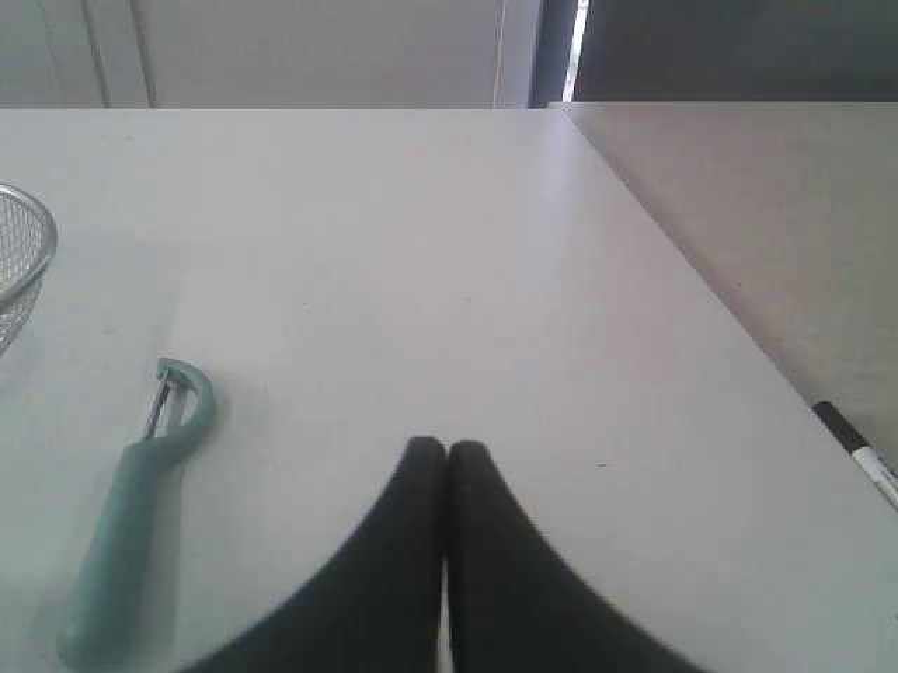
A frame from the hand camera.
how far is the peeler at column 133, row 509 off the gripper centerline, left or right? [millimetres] That's 121 mm to the left.
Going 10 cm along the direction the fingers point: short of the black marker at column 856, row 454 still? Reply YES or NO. YES
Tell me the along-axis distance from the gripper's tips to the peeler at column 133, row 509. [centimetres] About 12.7 cm along the axis.
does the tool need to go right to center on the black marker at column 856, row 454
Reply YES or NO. YES
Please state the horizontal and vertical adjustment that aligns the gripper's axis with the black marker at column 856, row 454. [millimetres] Move the gripper 191 mm to the right and 104 mm down.
